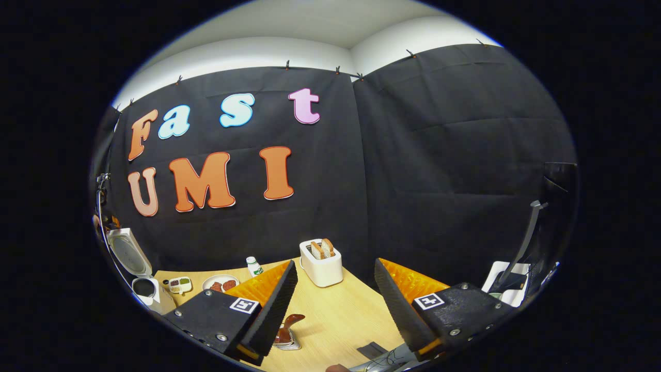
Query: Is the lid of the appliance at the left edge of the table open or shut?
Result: Open
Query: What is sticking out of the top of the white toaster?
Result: Slices of bread are sticking out of the top of the toaster.
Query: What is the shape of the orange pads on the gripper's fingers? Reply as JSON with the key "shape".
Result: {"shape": "triangular"}
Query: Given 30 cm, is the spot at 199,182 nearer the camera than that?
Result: No.
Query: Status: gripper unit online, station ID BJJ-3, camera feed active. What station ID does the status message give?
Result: The station ID given is BJJ-3.
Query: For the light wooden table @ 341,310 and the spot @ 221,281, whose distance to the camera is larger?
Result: The spot @ 221,281 is the farther one.
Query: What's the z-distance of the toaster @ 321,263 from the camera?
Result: 52 cm.
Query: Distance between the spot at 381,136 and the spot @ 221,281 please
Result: That's roughly 126 cm.
